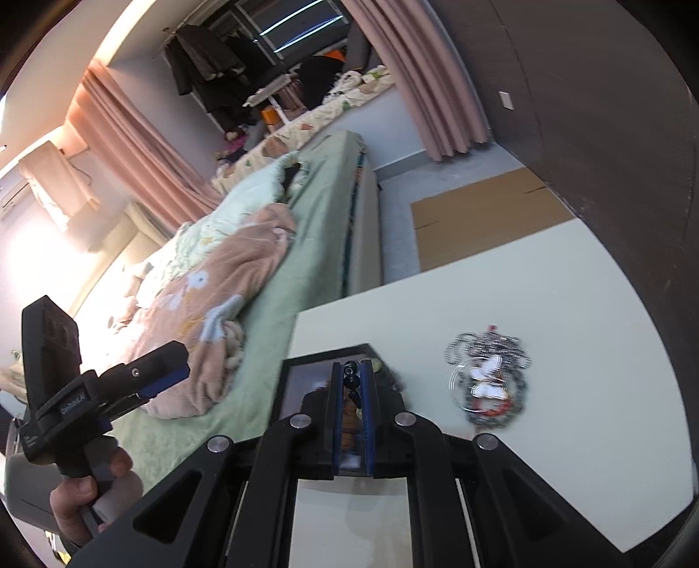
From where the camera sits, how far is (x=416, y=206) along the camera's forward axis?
1.314 meters

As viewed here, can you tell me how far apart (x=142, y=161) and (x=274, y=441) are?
2419 millimetres

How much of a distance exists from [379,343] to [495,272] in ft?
0.539

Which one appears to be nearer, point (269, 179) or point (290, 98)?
point (269, 179)

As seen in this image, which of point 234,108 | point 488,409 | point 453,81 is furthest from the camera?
point 234,108

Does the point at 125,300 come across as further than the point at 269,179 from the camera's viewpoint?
Yes

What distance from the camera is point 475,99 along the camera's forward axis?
1137 millimetres

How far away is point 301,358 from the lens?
28.1 cm

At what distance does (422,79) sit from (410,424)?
1.634 meters

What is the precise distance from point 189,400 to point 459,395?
423mm

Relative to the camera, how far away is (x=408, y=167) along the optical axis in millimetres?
1621

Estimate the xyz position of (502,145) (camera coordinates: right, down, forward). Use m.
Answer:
(0.935, -0.938, 1.244)

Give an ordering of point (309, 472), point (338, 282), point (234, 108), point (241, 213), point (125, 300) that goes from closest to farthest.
1. point (309, 472)
2. point (338, 282)
3. point (241, 213)
4. point (125, 300)
5. point (234, 108)

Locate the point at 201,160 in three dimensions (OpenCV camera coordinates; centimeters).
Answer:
(-127.5, -119.7, 183.4)

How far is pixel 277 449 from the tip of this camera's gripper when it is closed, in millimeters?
70

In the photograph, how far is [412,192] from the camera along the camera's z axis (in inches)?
56.41

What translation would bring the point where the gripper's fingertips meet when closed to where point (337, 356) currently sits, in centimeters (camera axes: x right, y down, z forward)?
(-1.3, 2.1, 13.5)

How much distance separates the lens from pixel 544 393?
0.583ft

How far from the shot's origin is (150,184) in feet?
5.405

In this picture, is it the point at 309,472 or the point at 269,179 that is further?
the point at 269,179

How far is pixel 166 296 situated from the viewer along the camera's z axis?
0.881 meters

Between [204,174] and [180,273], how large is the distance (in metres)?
1.327

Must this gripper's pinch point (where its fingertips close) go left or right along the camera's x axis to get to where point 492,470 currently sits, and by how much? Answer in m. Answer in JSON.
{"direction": "right", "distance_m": 0.035}

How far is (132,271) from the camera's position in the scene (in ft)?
4.163

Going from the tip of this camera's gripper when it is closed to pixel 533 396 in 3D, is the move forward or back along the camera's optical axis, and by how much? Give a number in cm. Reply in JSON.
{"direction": "forward", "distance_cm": 5.4}

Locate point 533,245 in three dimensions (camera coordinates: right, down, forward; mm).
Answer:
(228, -67, 272)

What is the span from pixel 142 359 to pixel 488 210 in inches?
48.28
